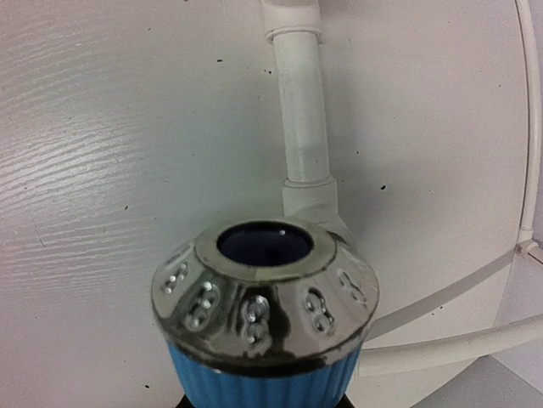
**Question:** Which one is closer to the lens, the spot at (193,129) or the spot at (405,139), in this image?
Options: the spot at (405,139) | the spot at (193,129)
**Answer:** the spot at (193,129)

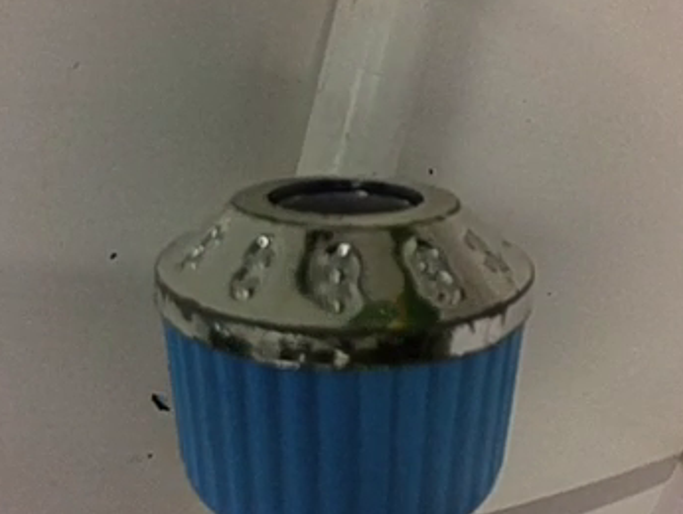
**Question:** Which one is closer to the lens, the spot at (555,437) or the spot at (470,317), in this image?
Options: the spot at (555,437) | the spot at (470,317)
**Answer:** the spot at (470,317)

